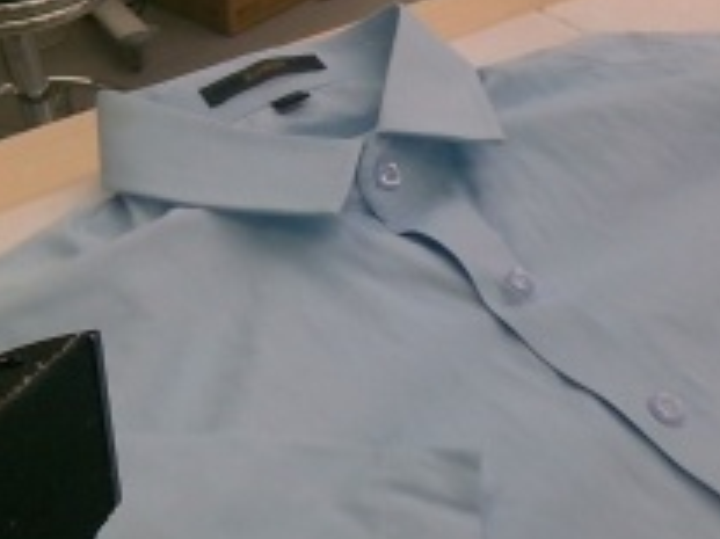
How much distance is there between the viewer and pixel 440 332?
9.81 inches

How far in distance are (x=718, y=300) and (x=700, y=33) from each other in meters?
0.225

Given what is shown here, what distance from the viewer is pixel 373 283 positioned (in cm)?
26.3

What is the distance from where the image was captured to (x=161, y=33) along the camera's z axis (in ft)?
5.860

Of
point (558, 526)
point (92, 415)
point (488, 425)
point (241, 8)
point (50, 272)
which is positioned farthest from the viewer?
point (241, 8)

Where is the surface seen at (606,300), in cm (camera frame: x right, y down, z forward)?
(8.8, 1.1, 26.4)

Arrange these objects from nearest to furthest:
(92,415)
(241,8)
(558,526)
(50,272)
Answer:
(92,415)
(558,526)
(50,272)
(241,8)

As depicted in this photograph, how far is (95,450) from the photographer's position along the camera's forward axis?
9.2cm

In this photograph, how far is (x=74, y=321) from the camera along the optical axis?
0.241 meters

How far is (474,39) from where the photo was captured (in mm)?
414

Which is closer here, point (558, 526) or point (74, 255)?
point (558, 526)

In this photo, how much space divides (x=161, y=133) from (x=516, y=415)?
167mm

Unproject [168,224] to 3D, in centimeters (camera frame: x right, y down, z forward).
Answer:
(-6.5, -1.5, 26.5)

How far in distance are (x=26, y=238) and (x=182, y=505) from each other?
5.64 inches

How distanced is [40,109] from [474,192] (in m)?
1.071

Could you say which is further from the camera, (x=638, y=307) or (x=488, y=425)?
(x=638, y=307)

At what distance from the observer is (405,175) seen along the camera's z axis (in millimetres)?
294

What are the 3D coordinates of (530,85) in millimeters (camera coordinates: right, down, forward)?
(77, -83, 344)

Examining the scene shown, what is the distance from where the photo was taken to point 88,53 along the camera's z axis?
1.697 metres

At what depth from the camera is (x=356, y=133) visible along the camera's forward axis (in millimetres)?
326

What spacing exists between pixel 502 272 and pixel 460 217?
0.031 metres

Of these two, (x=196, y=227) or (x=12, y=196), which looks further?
(x=12, y=196)

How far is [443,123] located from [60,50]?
161.2cm
